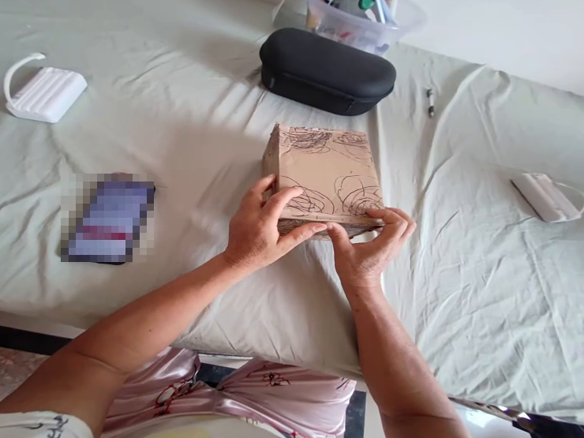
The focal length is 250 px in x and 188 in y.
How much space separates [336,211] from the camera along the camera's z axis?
0.316 metres

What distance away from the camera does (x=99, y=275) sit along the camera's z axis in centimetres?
28.7

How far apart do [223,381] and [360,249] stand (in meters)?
0.390

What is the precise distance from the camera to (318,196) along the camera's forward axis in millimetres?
317

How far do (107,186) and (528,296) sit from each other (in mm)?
738

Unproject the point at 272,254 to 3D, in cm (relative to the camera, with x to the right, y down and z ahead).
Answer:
(-2.4, 5.6, 28.8)

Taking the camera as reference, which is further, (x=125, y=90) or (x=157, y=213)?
(x=125, y=90)

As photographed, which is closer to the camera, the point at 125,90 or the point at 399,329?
the point at 399,329

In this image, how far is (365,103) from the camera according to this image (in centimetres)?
57.0

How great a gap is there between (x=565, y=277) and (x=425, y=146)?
42.9 cm

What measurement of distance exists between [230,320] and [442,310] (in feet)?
1.081

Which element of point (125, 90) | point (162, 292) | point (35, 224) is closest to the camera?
point (162, 292)

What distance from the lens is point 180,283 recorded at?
274 millimetres

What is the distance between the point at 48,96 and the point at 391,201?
63.0 centimetres

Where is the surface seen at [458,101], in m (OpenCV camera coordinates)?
(0.449, -0.424, 0.774)

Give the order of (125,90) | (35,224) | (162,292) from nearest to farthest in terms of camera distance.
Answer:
(162,292), (35,224), (125,90)

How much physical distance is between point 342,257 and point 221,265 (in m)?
0.151

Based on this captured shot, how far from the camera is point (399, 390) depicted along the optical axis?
29.0 cm

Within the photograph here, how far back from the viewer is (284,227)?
0.323 meters

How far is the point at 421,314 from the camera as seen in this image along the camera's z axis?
40.2 centimetres

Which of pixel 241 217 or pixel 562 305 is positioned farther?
pixel 562 305

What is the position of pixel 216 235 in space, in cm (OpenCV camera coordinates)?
(-11.5, 3.4, 36.5)

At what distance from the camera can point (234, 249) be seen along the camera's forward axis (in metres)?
0.293
